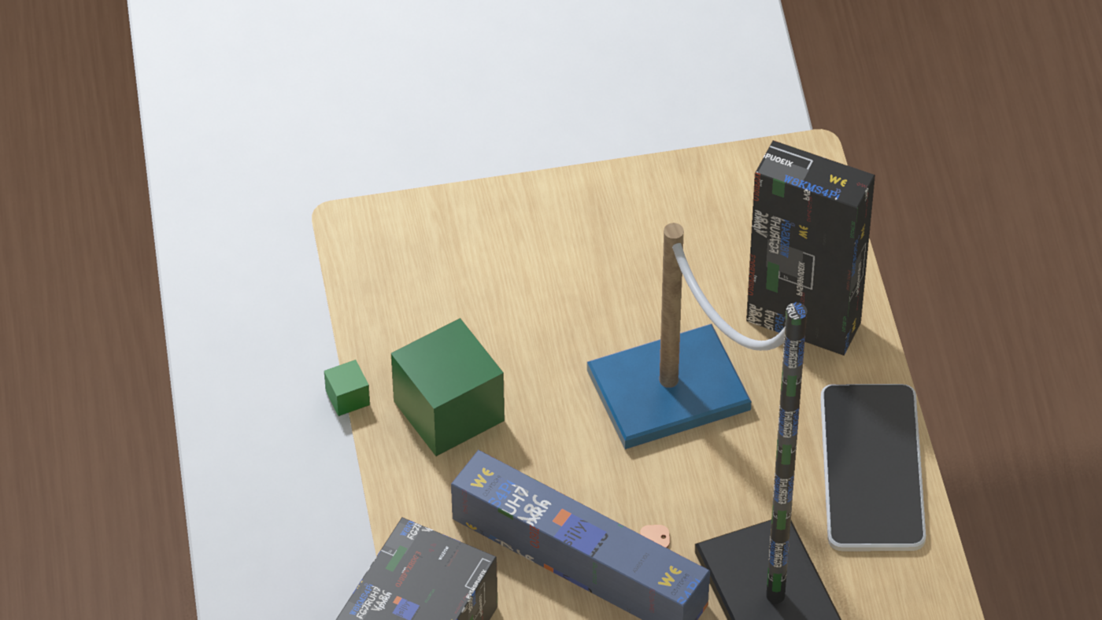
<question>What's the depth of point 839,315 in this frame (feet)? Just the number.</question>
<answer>10</answer>
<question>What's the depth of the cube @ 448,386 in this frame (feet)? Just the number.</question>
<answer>10</answer>
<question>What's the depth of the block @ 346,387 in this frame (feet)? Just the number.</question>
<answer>10</answer>
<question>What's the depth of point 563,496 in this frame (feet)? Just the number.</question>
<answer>9</answer>
